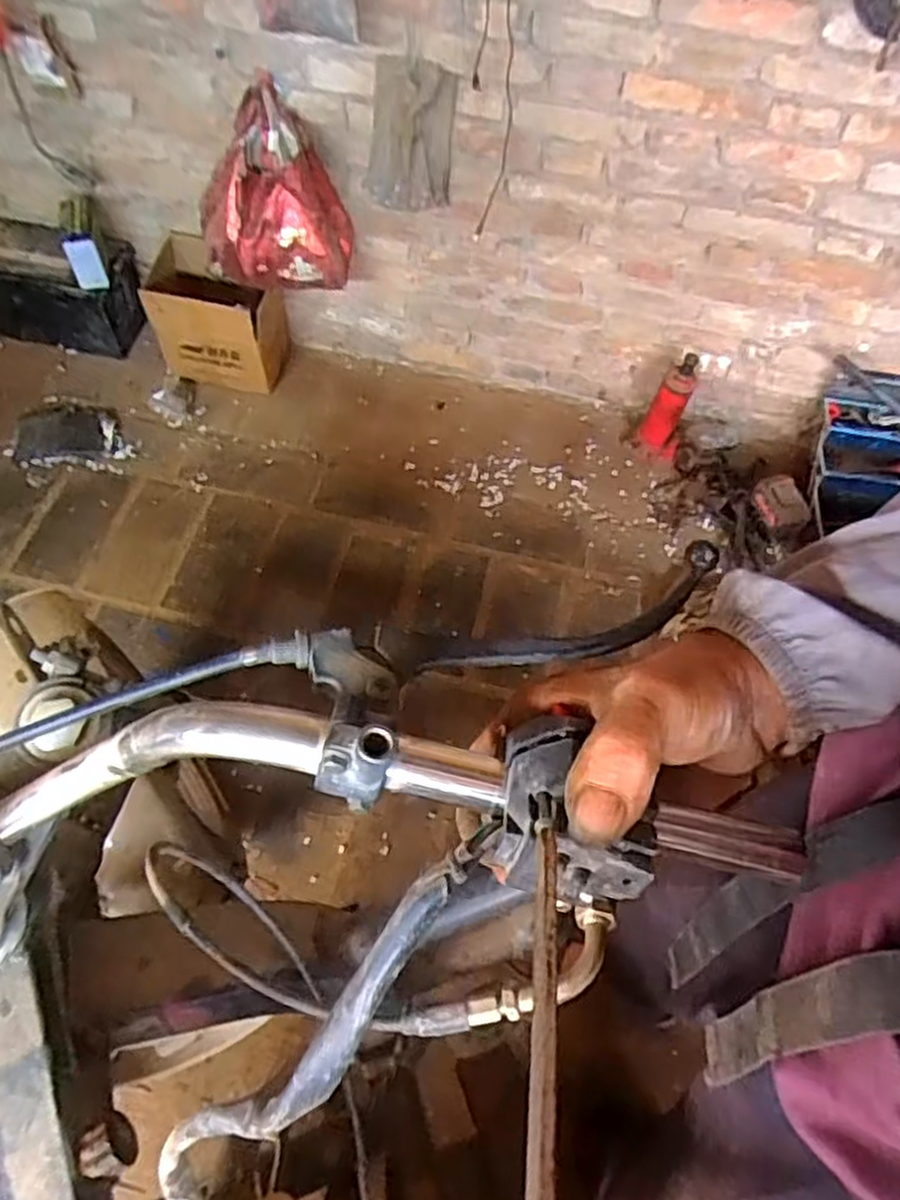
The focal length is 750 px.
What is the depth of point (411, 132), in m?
1.337
